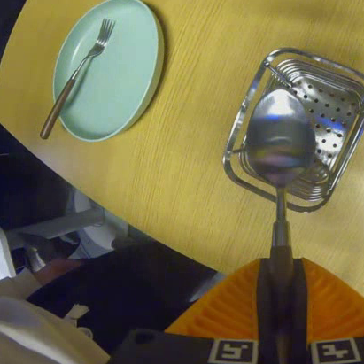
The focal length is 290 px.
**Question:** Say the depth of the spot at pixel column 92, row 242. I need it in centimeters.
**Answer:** 175.9

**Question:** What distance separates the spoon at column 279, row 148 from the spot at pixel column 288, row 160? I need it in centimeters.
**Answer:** 0.9

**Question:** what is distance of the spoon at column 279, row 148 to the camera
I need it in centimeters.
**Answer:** 15.2

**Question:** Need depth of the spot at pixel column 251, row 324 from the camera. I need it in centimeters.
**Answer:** 8.9

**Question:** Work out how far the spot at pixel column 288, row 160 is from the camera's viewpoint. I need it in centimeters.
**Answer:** 15.1

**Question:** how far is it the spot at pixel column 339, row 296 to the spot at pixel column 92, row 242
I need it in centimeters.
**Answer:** 182.5

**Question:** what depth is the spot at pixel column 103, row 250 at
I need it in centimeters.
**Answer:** 170.4

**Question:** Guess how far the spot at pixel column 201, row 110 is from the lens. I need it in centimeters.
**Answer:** 29.8

